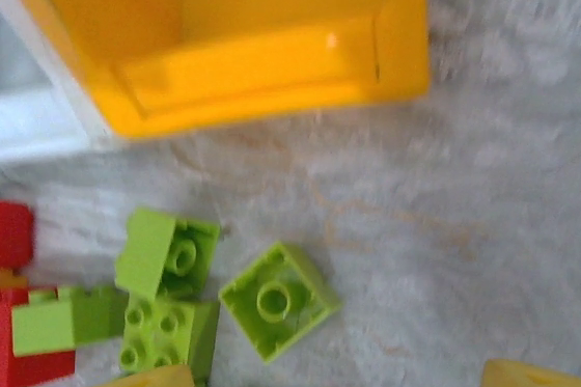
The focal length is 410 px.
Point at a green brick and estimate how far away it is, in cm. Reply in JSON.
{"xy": [70, 321], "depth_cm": 15.8}
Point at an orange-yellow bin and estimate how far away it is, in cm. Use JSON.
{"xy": [171, 56], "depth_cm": 13.5}
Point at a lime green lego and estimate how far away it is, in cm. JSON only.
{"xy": [164, 261], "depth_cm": 14.8}
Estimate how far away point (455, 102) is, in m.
0.155
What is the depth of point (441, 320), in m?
0.150
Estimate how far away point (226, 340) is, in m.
0.173
